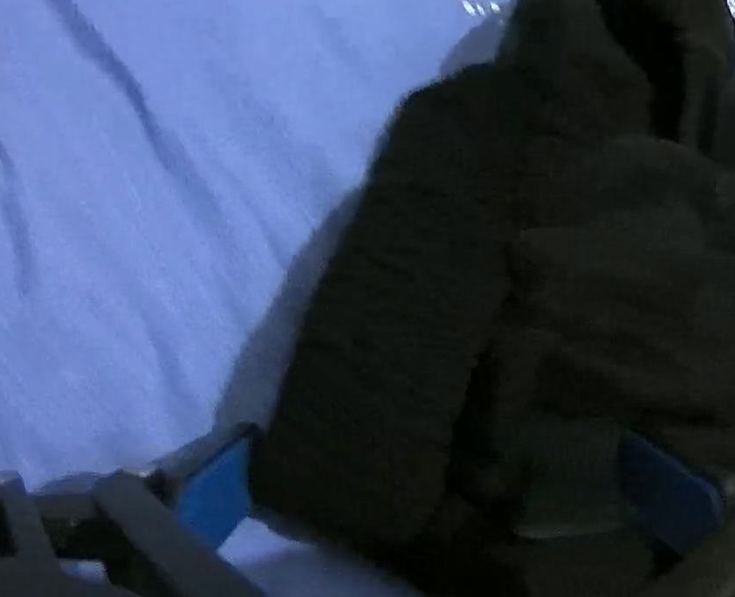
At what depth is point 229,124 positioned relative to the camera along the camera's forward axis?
18.3 cm

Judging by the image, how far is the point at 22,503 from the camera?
0.08 m

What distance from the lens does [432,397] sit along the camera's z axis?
5.90 inches

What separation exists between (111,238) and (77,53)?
0.06m

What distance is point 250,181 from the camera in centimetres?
18.1

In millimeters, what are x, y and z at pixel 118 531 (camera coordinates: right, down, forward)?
(-36, 32, 82)

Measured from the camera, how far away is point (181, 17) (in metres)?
0.18

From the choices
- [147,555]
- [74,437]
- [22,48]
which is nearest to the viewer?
[147,555]

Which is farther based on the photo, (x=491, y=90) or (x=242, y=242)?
(x=491, y=90)

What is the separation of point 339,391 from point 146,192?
0.233 ft

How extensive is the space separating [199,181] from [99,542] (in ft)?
0.35

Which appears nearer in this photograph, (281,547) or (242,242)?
(281,547)

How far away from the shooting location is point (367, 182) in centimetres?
18.8

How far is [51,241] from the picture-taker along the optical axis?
0.14 metres

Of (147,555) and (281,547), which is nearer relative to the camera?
(147,555)

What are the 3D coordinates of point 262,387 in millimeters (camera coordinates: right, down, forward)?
(-27, 22, 161)

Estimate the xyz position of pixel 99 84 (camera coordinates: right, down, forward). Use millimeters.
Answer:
(-75, -58, 162)

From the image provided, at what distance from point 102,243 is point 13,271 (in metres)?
0.02

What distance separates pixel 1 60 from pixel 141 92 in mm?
43

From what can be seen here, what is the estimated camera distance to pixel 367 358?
0.15 m

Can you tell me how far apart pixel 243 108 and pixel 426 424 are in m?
0.11

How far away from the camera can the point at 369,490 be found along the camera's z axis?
0.456 feet

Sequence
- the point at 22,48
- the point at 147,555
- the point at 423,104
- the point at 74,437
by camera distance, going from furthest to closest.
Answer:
the point at 423,104 → the point at 22,48 → the point at 74,437 → the point at 147,555
